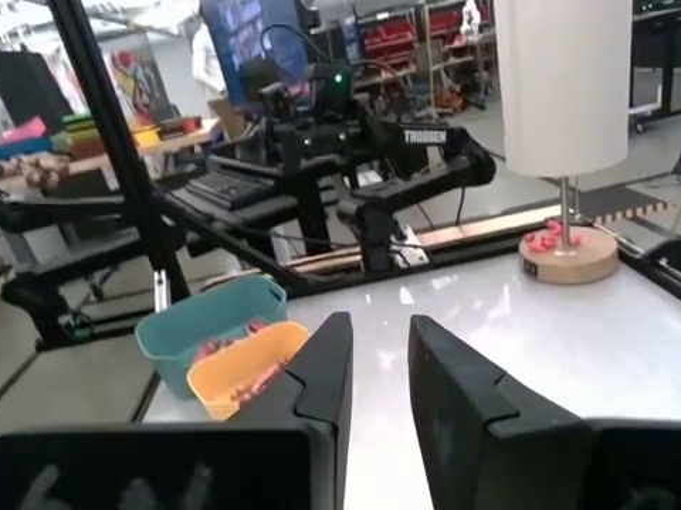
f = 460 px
<question>please estimate depth for pixel x=392, y=275
Use mm. Roughly is fine. Reply in plain English.</question>
<answer>The photo places pixel x=392, y=275 at a depth of 765 millimetres.</answer>
<question>please estimate depth for pixel x=620, y=398
Use mm. Roughly is fine. Reply in plain English.</question>
<answer>The photo places pixel x=620, y=398 at a depth of 434 millimetres.</answer>
<question>please estimate depth for pixel x=70, y=37
Use mm. Roughly is fine. Reply in plain English.</question>
<answer>The photo places pixel x=70, y=37 at a depth of 589 millimetres.</answer>
<question>please estimate depth for pixel x=258, y=278
Use mm. Roughly is fine. Reply in plain English.</question>
<answer>The photo places pixel x=258, y=278 at a depth of 716 millimetres.</answer>
